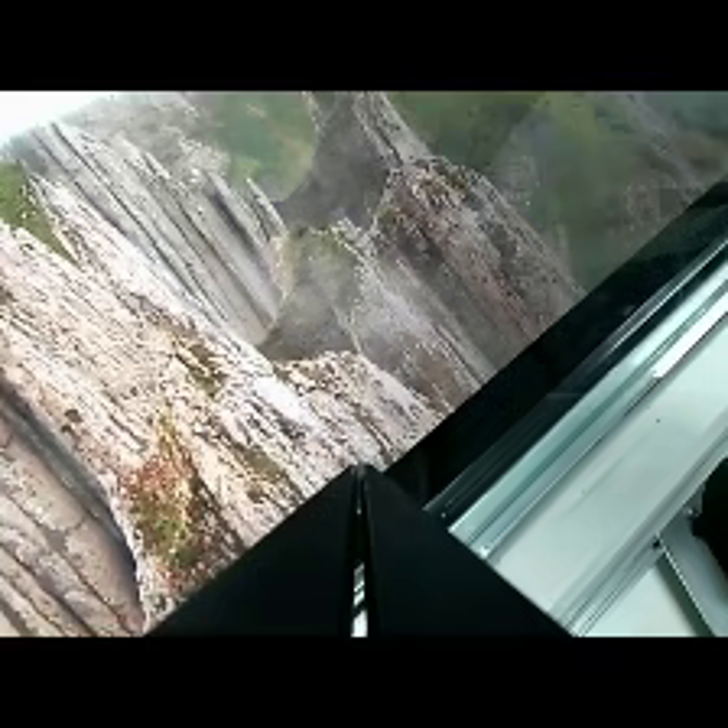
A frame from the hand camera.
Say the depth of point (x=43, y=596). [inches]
17.5 inches
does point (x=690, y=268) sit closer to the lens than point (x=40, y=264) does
no
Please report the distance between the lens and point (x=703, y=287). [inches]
26.8 inches
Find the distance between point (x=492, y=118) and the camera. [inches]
23.3 inches
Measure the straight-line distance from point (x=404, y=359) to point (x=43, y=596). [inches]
10.8 inches
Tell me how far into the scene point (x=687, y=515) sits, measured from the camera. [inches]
25.4 inches
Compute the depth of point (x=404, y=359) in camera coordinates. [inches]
21.7 inches
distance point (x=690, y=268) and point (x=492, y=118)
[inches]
9.0 inches
